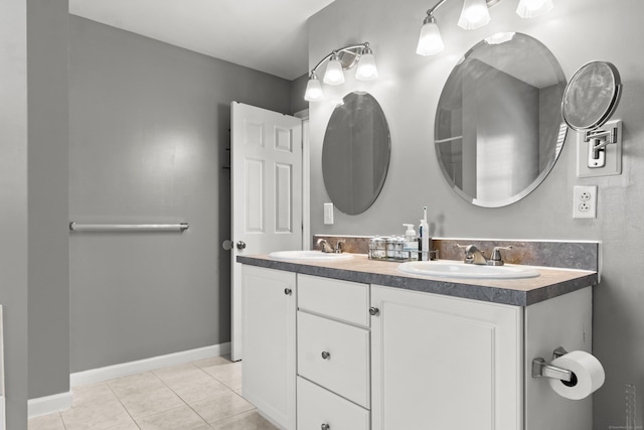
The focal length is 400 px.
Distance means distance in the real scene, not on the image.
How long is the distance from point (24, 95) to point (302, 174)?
247cm

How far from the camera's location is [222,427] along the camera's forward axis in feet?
6.57

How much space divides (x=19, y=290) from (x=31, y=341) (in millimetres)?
1352

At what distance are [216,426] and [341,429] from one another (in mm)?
821

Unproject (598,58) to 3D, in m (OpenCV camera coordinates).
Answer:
(0.96, -0.54, 1.38)

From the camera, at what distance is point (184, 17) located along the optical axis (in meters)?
2.55

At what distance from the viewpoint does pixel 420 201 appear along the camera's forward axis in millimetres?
1946

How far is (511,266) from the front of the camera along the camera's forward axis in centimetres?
153

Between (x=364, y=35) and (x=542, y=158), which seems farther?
(x=364, y=35)

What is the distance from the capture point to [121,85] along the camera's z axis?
270cm

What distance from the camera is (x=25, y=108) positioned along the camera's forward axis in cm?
107

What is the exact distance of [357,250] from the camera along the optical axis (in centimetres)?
226

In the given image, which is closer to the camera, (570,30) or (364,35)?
(570,30)

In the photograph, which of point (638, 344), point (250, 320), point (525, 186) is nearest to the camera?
point (638, 344)

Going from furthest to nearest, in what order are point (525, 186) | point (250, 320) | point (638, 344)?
point (250, 320)
point (525, 186)
point (638, 344)

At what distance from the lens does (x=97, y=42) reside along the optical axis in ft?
8.57

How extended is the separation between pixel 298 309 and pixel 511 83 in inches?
51.3

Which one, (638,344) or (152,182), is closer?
(638,344)

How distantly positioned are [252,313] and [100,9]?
2100mm

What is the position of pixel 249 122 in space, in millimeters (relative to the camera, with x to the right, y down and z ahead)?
(-567, -720, 3072)

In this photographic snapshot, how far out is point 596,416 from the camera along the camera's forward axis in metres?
1.36

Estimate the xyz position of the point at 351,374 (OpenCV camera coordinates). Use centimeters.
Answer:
(11, 60, 148)

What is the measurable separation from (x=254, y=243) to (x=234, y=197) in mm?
386
